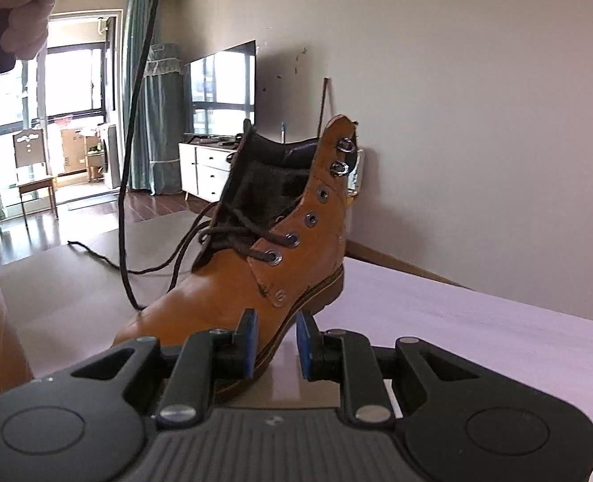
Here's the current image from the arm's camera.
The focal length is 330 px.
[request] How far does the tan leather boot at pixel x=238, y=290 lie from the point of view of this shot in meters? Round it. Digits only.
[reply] 0.2
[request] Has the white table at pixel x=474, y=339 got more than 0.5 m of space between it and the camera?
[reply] No.
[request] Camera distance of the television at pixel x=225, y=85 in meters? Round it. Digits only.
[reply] 2.4
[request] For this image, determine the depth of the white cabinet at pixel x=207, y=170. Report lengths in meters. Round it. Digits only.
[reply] 2.5
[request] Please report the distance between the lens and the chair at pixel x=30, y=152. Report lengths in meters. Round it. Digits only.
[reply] 2.4
